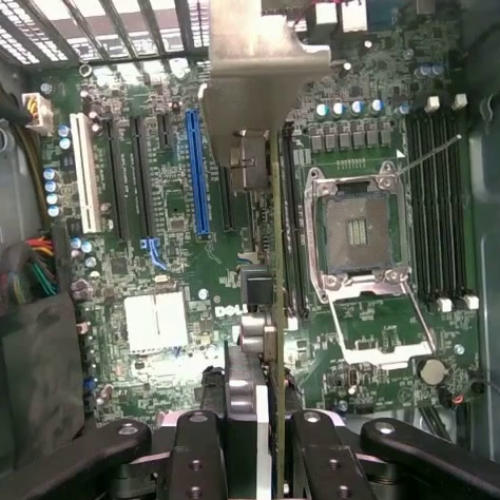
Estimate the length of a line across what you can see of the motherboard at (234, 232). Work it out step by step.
Physical span ~ 30.6 cm
Endpoints: (68, 251), (470, 207)
Span in pixels = sqrt((470 - 68)**2 + (251 - 207)**2) = 404 px
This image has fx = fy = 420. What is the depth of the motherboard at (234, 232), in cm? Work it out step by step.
Distance = focal length * physical span / span in pixels = 420 * 30.6 / 404 = 31.8 cm
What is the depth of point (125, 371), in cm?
32.1
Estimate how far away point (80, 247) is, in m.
0.310
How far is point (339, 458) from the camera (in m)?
0.085
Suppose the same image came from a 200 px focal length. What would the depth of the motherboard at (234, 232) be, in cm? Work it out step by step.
Distance = focal length * physical span / span in pixels = 200 * 30.6 / 404 = 15.1 cm
